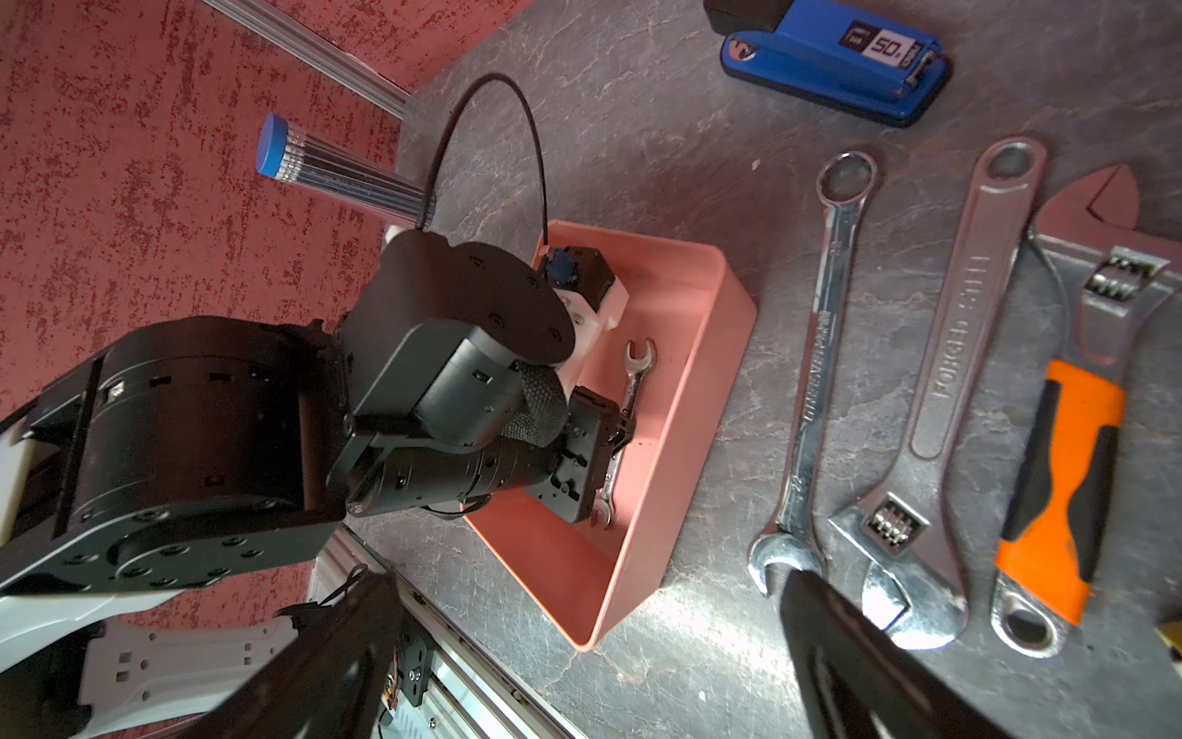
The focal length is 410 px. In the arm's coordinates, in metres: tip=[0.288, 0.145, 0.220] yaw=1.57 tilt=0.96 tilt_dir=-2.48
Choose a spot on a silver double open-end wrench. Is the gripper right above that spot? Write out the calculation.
Silver double open-end wrench: at (785, 545)
Spot straight below the gripper: (817, 520)
Error right in the picture ≈ -0.018 m
Error up in the picture ≈ -0.014 m
Picture right, in the arm's axes = (cos(yaw), sin(yaw)) = (cos(1.57), sin(1.57)) = (0.001, 1.000)
Picture up, in the arm's axes = (-sin(yaw), cos(yaw)) = (-1.000, 0.001)
Move = error right · picture right + error up · picture up = -0.018 · (0.001, 1.000) + (-0.014) · (-1.000, 0.001) = (0.014, -0.018) m
Target = tip + move = (0.288, 0.145) + (0.014, -0.018) = (0.302, 0.127) m
Length of the move = √(0.014² + (-0.018)²) = 0.023 m
Lined up (within 0.02 m)? 0.023 ≥ 0.02, so no
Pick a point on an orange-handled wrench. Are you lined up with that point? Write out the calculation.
Orange-handled wrench: at (1053, 565)
Spot straight below the gripper: (817, 520)
Error right in the picture ≈ 0.093 m
Error up in the picture ≈ -0.010 m
Picture right, in the arm's axes = (cos(yaw), sin(yaw)) = (cos(1.57), sin(1.57)) = (0.001, 1.000)
Picture up, in the arm's axes = (-sin(yaw), cos(yaw)) = (-1.000, 0.001)
Move = error right · picture right + error up · picture up = 0.093 · (0.001, 1.000) + (-0.010) · (-1.000, 0.001) = (0.010, 0.093) m
Target = tip + move = (0.288, 0.145) + (0.010, 0.093) = (0.298, 0.238) m
Length of the move = √(0.010² + 0.093²) = 0.094 m
Lined up (within 0.02 m)? 0.094 ≥ 0.02, so no
